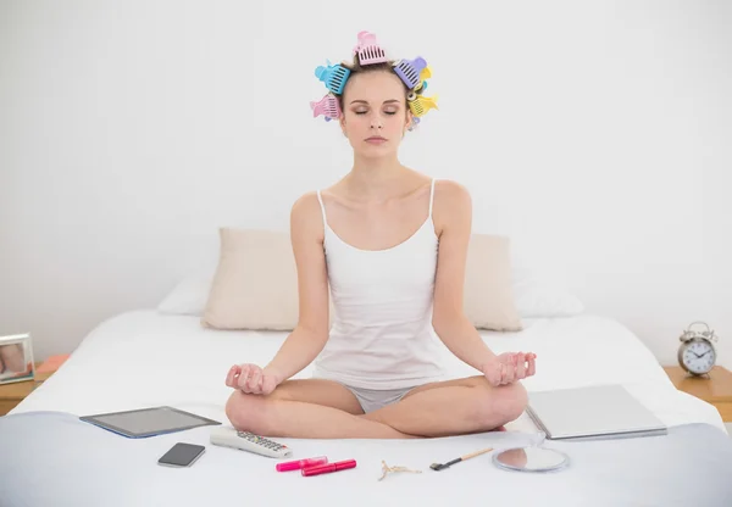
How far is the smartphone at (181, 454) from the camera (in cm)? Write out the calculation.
Edges: (158, 463), (204, 447)
Physical span across the line of sight ≈ 9.3 cm
Apparent span = √((204 − 158)² + (463 − 447)²) = 49 px
Focal length ≈ 860 px
Depth = focal length × physical span / apparent span = 860 × 9.3 / 49 = 163.2 cm
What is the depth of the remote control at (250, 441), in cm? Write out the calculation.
Edges: (210, 433), (291, 452)
Physical span across the line of sight ≈ 16.2 cm
Apparent span = √((291 − 210)² + (452 − 433)²) = 83 px
Depth = focal length × physical span / apparent span = 860 × 16.2 / 83 = 167.9 cm
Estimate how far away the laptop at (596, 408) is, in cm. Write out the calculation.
Edges: (528, 415), (647, 408)
Physical span across the line of sight ≈ 26.3 cm
Apparent span = √((647 − 528)² + (415 − 408)²) = 119 px
Depth = focal length × physical span / apparent span = 860 × 26.3 / 119 = 190.1 cm
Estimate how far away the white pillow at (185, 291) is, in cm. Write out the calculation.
Edges: (157, 305), (206, 305)
Physical span across the line of sight ≈ 17.7 cm
Apparent span = 206 − 157 = 49 px
Depth = focal length × physical span / apparent span = 860 × 17.7 / 49 = 310.7 cm
